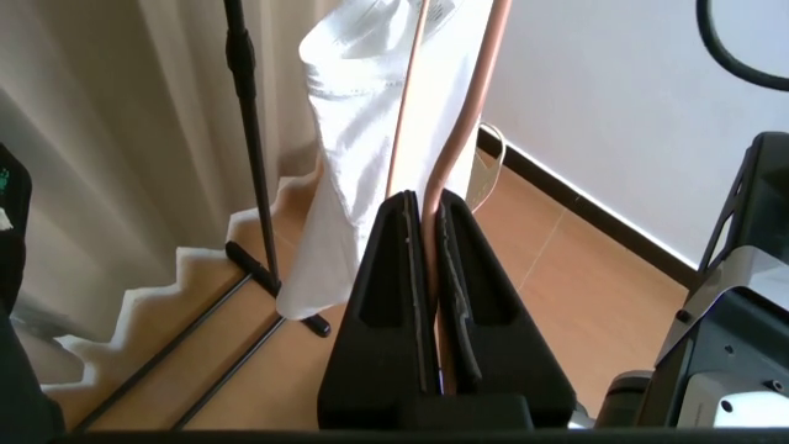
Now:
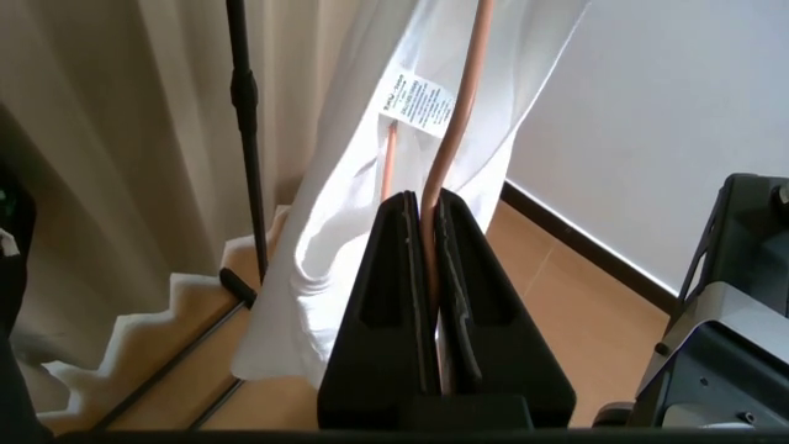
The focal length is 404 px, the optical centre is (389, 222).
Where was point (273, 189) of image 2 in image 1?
[275, 161]
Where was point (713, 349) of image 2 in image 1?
[740, 316]
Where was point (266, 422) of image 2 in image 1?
[277, 391]
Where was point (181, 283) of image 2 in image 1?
[188, 256]
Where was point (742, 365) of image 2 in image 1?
[771, 332]
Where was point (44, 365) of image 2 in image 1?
[57, 339]
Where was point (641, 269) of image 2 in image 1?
[651, 237]
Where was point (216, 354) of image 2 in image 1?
[225, 326]
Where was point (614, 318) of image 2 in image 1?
[623, 286]
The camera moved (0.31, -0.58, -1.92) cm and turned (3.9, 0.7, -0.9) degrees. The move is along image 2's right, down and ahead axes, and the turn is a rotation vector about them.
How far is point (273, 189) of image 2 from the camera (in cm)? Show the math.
In image 1: (275, 161)
Lens distortion: small
With the camera's turn undone = (275, 161) rotated by (-3.9, -0.7, 0.9) degrees = (271, 187)
Parallax in x = 271 - 273 = -2 px, too small to triangulate
Estimated depth: about 123.4 cm
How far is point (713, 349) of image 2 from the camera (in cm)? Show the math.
In image 1: (740, 316)
Lens distortion: small
With the camera's turn undone = (740, 316) rotated by (-3.9, -0.7, 0.9) degrees = (736, 350)
Parallax in x = 736 - 713 = 23 px
Pixels from centre = 736 - 389 = 347 px
Depth = (focal length * move right - pixels from centre * move ahead) / parallax = (404 * 0.31 - 347 * (-1.92)) / 23 = (125.24 - (-666.24)) / 23 = 791.48 / 23 = 34.4 cm
